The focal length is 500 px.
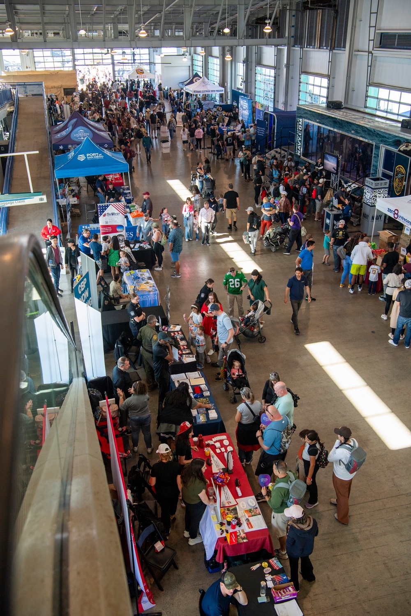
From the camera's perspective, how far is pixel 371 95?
18328 mm

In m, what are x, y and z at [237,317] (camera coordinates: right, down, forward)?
(0.66, 0.19, 10.42)

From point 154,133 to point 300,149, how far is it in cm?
1159

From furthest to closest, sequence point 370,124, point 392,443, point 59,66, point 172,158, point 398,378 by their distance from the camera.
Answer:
point 59,66
point 172,158
point 370,124
point 398,378
point 392,443

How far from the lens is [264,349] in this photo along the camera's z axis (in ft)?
30.3

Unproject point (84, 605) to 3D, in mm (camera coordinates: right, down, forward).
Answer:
(-241, 592, 997)

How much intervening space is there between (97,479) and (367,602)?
175 inches

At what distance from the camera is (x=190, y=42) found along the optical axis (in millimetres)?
23281

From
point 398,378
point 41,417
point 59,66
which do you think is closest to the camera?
point 41,417

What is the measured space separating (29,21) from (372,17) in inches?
1385

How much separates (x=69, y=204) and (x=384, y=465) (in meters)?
12.2

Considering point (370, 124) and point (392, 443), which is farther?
point (370, 124)

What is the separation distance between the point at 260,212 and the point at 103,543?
15917 mm

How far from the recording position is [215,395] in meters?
7.98

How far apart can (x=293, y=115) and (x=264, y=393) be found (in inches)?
777

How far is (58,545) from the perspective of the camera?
1.12 meters

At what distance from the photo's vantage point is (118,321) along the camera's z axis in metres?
8.92

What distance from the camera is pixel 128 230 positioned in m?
13.3

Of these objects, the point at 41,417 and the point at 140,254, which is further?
the point at 140,254

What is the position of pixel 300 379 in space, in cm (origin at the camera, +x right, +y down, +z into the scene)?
(157, 118, 832)

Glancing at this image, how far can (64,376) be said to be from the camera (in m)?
2.78

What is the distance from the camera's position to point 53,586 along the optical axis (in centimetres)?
99

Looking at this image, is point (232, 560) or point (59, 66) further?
point (59, 66)
